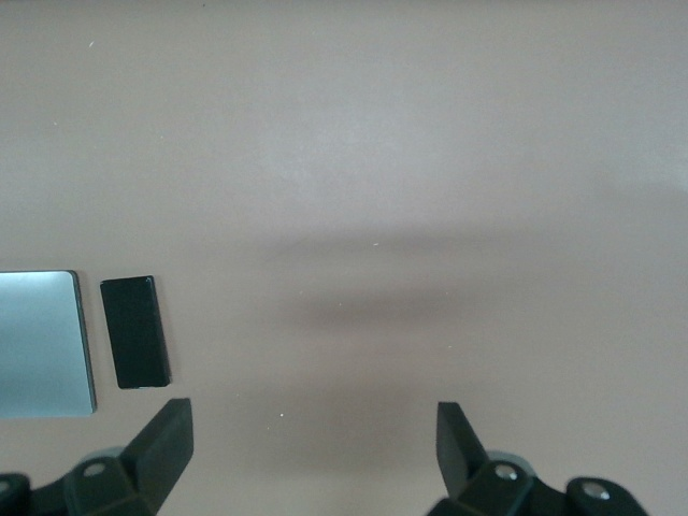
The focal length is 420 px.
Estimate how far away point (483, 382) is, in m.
0.577
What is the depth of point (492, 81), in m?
0.513
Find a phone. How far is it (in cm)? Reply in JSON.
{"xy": [134, 330], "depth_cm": 57.1}
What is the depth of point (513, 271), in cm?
55.1
